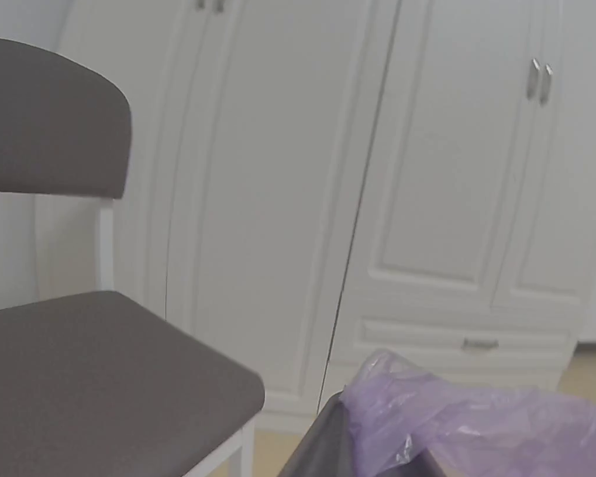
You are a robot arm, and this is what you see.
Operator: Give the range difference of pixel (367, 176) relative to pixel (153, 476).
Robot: approximately 42.3 centimeters
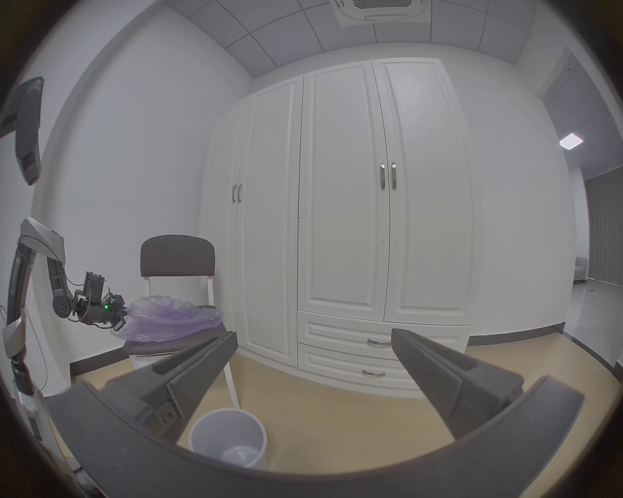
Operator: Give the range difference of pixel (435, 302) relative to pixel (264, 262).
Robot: approximately -28.4 centimeters
